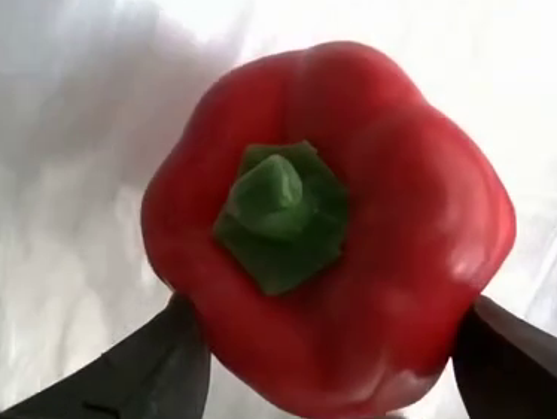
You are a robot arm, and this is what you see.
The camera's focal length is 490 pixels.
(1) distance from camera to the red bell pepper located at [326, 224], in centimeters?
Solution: It's 8.9cm away.
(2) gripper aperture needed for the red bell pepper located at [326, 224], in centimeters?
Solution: Looks like 7.1cm.
